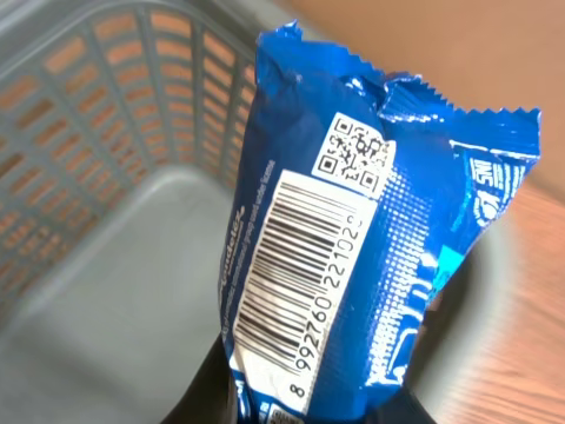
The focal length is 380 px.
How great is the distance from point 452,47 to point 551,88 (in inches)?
4.67

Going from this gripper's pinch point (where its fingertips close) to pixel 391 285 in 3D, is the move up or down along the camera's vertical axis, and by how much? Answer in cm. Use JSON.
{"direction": "up", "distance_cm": 2.2}

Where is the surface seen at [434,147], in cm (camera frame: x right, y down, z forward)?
(2.6, -1.1, 6.4)

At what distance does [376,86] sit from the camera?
0.226ft

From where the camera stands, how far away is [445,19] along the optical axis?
41.4cm

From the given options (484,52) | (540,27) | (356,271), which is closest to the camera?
(356,271)

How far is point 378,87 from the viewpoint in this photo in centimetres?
6.9

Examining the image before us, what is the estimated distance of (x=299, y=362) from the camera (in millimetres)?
61

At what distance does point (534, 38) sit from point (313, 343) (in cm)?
45.5

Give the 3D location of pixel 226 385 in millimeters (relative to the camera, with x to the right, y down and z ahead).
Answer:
(-10, 30, 66)

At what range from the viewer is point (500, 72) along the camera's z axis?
0.432 m

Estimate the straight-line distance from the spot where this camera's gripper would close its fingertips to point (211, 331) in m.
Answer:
0.327

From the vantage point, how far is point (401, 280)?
6.0 centimetres

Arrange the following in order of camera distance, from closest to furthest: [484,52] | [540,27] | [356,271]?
[356,271]
[540,27]
[484,52]

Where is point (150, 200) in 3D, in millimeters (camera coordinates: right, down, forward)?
(-145, -12, 424)

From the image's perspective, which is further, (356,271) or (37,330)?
(37,330)

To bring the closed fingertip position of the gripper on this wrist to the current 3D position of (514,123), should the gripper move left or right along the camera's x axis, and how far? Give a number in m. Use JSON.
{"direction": "right", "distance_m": 0.040}

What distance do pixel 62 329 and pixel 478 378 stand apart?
477 mm

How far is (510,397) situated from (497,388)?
21 mm

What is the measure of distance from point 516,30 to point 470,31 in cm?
4.5

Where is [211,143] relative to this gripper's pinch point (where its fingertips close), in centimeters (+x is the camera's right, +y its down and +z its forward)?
(-7.1, -10.1, 27.9)

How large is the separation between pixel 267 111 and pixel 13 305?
414mm

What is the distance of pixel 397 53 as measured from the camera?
1.595 ft

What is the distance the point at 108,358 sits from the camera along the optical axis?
1.238 feet

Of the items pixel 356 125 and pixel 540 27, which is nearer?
pixel 356 125

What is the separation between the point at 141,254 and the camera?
40.7 centimetres

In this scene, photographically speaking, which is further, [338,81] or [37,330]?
[37,330]
